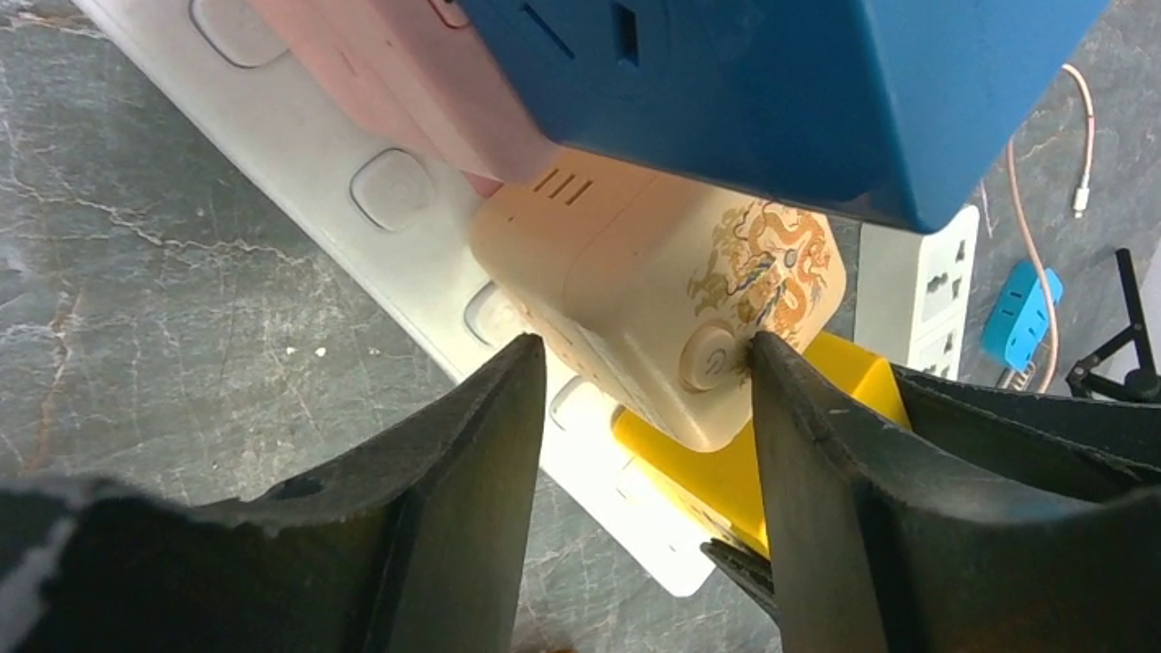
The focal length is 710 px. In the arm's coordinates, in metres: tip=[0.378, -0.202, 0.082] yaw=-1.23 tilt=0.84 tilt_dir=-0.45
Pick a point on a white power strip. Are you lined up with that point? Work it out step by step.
White power strip: at (384, 204)
Spot straight below the gripper: (644, 351)
Offset right in the image ≈ -0.037 m
Offset up in the image ≈ 0.030 m
Image right, in the arm's axes = (cos(yaw), sin(yaw)) = (cos(-1.23), sin(-1.23)) = (0.334, -0.942)
Image up, in the arm's axes = (-sin(yaw), cos(yaw)) = (0.942, 0.334)
Move = offset right × image right + offset up × image up = -0.037 × (0.334, -0.942) + 0.030 × (0.942, 0.334) = (0.016, 0.045) m
Goal = tip + move = (0.378, -0.202) + (0.016, 0.045) = (0.394, -0.157) m
Distance to move = √(0.016² + 0.045²) = 0.048 m
Lined up (within 0.02 m)? 0.048 ≥ 0.02, so no
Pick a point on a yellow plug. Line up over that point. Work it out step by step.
Yellow plug: at (711, 482)
Spot straight below the gripper: (644, 351)
Offset right in the image ≈ 0.025 m
Offset up in the image ≈ -0.047 m
Image right, in the arm's axes = (cos(yaw), sin(yaw)) = (cos(-1.23), sin(-1.23)) = (0.334, -0.942)
Image up, in the arm's axes = (-sin(yaw), cos(yaw)) = (0.942, 0.334)
Move = offset right × image right + offset up × image up = 0.025 × (0.334, -0.942) + (-0.047) × (0.942, 0.334) = (-0.036, -0.039) m
Goal = tip + move = (0.378, -0.202) + (-0.036, -0.039) = (0.342, -0.241) m
Distance to move = √((-0.036)² + (-0.039)²) = 0.053 m
Lined up to begin with (within 0.02 m)? 0.053 ≥ 0.02, so no
